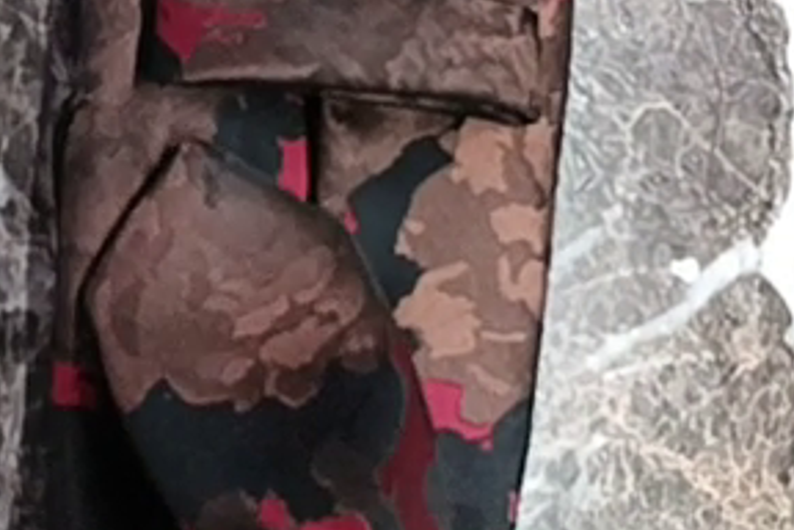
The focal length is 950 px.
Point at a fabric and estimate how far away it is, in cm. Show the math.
Position in the image: (310, 131)
Endpoints: (65, 138), (556, 156)
Apparent size = √((556 - 65)² + (156 - 138)²) = 491 px
Actual size ≈ 6.1 cm
Distance from the camera = focal length × actual size / apparent size = 950 × 6.1 / 491 = 11.8 cm
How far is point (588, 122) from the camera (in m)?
0.136
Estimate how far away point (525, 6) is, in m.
0.120
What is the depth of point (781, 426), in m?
0.146
